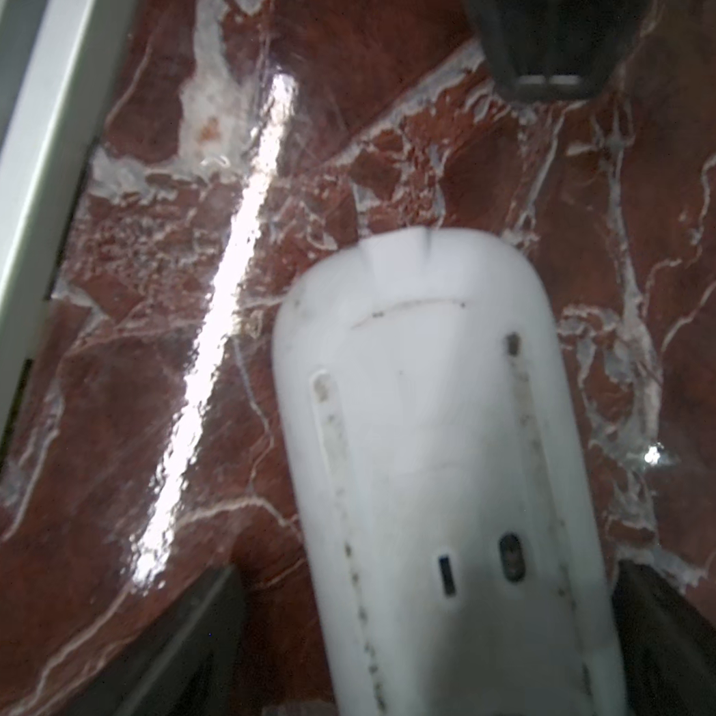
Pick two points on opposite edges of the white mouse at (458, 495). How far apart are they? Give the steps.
Real size ≈ 5.1 cm
Edge pixels: (302, 527), (585, 470)
Apparent size = sqrt((585 - 302)^2 + (527 - 470)^2) = 289 px
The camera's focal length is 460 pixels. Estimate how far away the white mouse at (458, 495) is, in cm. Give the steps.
Distance from the camera = focal length * real size / apparent size = 460 * 5.1 / 289 = 8.1 cm
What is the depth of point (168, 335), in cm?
10.0
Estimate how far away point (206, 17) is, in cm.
10.4
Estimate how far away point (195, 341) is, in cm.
10.0
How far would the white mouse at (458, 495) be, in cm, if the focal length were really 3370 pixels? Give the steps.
Distance from the camera = focal length * real size / apparent size = 3370 * 5.1 / 289 = 59.5 cm
